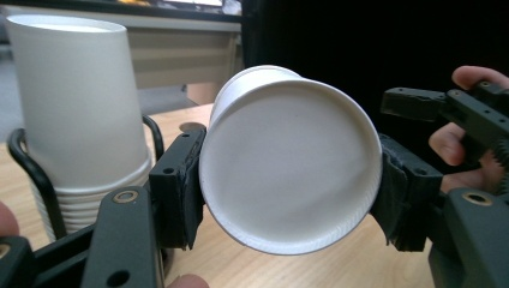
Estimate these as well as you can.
the white paper cup near (291, 157) aperture needed: 0.060 meters
